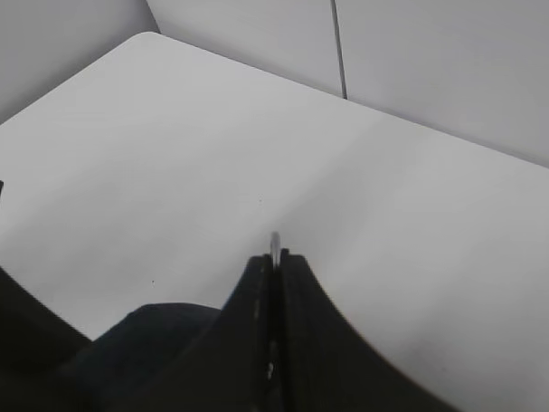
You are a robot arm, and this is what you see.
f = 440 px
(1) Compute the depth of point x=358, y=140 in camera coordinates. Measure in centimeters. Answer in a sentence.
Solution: Point x=358, y=140 lies at roughly 46.3 centimeters from the camera.
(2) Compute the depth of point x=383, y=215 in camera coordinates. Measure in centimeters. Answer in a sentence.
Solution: Point x=383, y=215 lies at roughly 39.2 centimeters from the camera.
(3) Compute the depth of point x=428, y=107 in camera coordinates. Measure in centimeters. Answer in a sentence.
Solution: Point x=428, y=107 lies at roughly 43.7 centimeters from the camera.
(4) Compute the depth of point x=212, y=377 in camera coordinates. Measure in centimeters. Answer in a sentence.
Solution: Point x=212, y=377 lies at roughly 6.8 centimeters from the camera.
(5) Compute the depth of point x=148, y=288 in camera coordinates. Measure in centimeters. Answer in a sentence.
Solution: Point x=148, y=288 lies at roughly 40.7 centimeters from the camera.
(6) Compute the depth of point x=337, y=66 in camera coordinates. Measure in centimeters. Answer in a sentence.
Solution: Point x=337, y=66 lies at roughly 49.0 centimeters from the camera.
